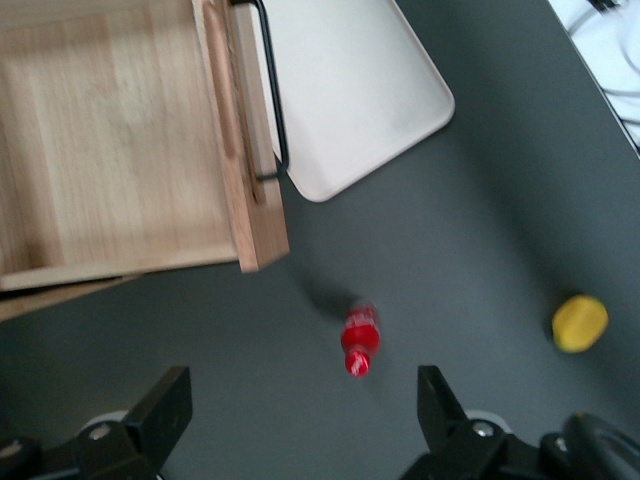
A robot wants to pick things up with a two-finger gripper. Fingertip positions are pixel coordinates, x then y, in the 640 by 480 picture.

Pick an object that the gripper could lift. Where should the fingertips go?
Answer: [[337, 352], [378, 357]]

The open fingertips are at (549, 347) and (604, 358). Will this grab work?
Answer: No

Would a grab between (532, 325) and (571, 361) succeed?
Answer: No

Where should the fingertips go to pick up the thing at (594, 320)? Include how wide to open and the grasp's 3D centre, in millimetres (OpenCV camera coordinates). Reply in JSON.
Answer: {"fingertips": [[549, 341], [594, 298]], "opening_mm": 90, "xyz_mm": [370, 120, 572]}

